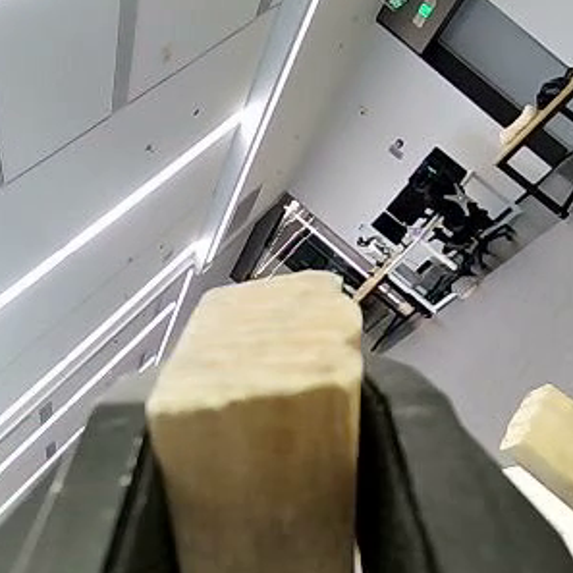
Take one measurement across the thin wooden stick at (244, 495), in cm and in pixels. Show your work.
True size ≈ 2.4 cm
Endpoints: (168, 495), (354, 495)
Size in pixels = 354 − 168 = 186 px
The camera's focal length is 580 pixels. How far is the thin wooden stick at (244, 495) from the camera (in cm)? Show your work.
Distance from the camera = focal length × true size / size in pixels = 580 × 2.4 / 186 = 7.5 cm
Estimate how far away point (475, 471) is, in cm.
6.7
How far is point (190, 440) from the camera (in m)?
0.072
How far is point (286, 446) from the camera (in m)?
0.072
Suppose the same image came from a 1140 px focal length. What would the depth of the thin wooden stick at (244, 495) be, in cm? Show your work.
Distance from the camera = focal length × true size / size in pixels = 1140 × 2.4 / 186 = 14.7 cm
